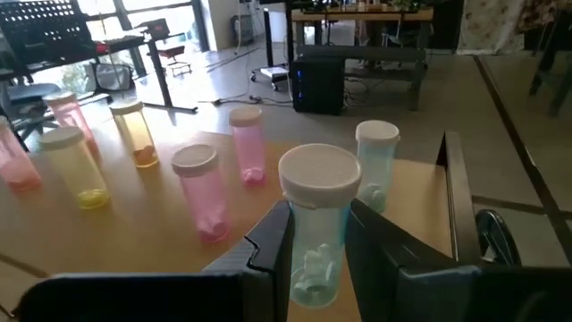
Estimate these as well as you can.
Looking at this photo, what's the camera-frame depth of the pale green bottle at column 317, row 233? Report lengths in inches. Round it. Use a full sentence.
The pale green bottle at column 317, row 233 lies at roughly 4 in from the camera.

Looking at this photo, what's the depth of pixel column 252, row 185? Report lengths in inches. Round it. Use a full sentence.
Pixel column 252, row 185 lies at roughly 10 in from the camera.

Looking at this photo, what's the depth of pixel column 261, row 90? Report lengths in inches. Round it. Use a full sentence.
Pixel column 261, row 90 lies at roughly 134 in from the camera.

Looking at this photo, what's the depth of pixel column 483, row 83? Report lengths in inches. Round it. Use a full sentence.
Pixel column 483, row 83 lies at roughly 132 in from the camera.

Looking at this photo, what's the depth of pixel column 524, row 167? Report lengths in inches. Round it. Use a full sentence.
Pixel column 524, row 167 lies at roughly 77 in from the camera.

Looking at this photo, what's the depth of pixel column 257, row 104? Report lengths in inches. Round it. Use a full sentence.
Pixel column 257, row 104 lies at roughly 120 in from the camera.

